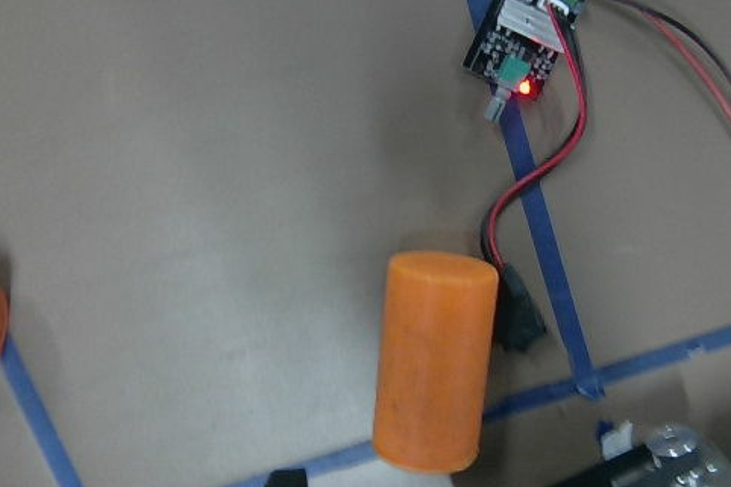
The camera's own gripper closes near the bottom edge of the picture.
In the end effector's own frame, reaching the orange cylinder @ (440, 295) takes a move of 22 millimetres left, 19 millimetres up and 115 millimetres forward.
